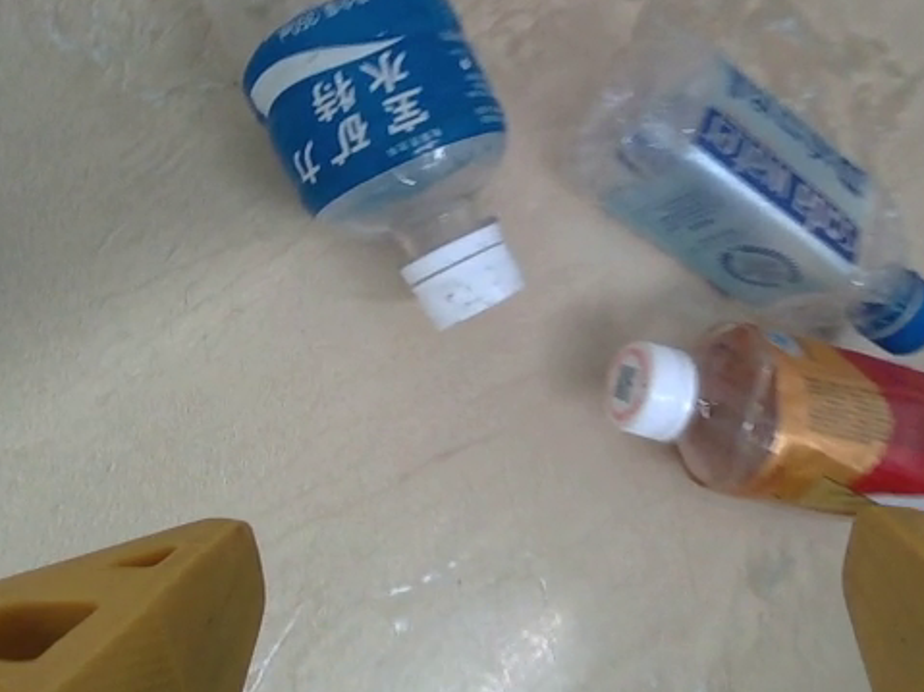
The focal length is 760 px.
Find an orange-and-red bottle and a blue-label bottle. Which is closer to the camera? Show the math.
Orange-and-red bottle: pixel (809, 426), depth ≈ 23.6 cm
Blue-label bottle: pixel (377, 103), depth ≈ 18.9 cm
Comparison: 18.9 < 23.6
Closer to the camera: blue-label bottle
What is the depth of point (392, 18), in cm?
19.5
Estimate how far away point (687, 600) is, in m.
0.271
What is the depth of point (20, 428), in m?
0.195
